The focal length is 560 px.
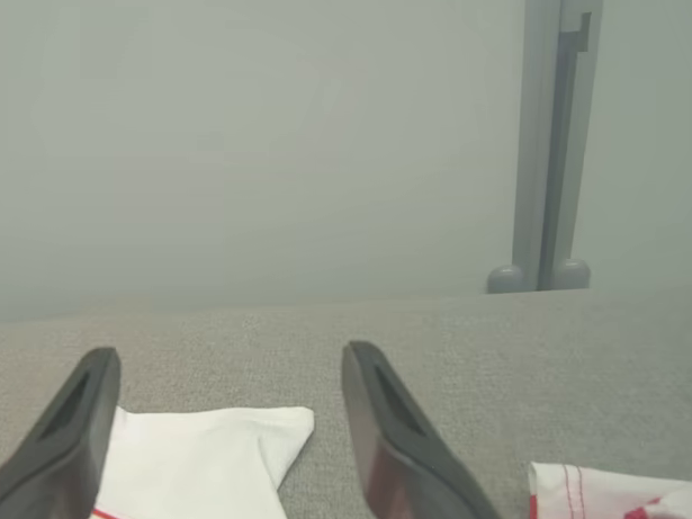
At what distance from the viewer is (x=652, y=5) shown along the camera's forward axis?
61.1 centimetres

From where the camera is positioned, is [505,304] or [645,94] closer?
[505,304]

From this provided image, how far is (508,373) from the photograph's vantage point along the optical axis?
33.6 cm

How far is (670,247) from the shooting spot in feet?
2.359

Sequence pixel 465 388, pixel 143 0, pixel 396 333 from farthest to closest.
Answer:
pixel 143 0, pixel 396 333, pixel 465 388

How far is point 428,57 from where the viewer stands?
0.634m

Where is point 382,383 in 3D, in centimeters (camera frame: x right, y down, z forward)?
(0.6, 2.1, 9.7)

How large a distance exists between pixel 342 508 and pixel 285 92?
0.507 meters

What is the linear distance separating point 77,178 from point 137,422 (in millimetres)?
511

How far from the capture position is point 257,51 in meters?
0.629

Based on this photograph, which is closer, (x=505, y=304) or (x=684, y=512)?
(x=684, y=512)

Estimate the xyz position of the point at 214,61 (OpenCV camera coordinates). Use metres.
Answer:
(-0.149, -0.224, 0.634)

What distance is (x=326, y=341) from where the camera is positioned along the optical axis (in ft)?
1.230

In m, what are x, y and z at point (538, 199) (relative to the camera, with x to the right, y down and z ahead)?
(0.212, -0.065, 0.699)

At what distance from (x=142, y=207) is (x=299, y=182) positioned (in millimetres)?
213

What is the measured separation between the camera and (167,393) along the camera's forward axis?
12.88 inches

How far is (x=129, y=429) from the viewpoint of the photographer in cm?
28.8

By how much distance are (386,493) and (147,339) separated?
1.141ft

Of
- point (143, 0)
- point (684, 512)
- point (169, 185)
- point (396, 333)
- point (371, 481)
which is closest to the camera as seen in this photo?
point (371, 481)

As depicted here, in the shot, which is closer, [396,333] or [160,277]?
[396,333]

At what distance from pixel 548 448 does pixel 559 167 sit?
18.35 inches

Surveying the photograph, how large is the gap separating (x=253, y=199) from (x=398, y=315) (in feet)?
1.171

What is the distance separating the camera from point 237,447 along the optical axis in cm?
26.6
